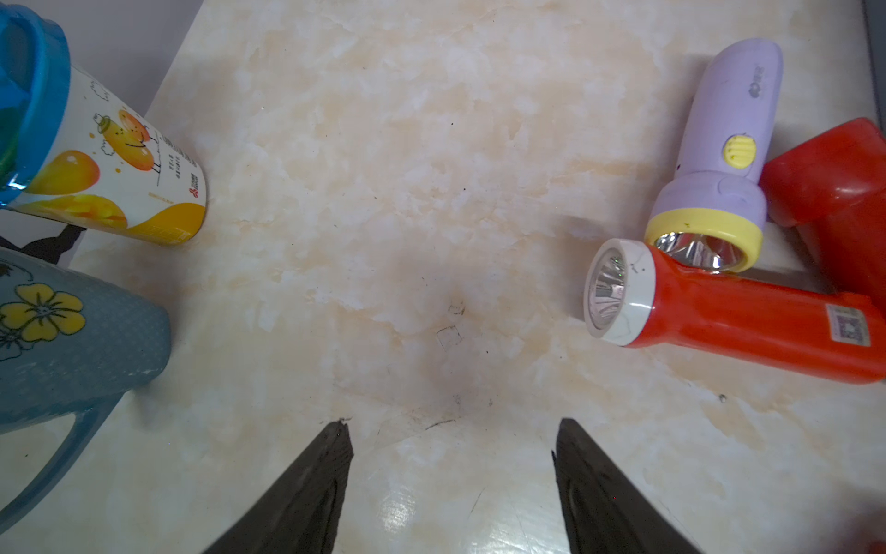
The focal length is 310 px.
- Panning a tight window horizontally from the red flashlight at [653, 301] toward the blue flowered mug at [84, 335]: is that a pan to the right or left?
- left
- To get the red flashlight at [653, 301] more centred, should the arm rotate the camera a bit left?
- no
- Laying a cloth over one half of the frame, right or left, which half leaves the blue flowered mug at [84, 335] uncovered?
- right
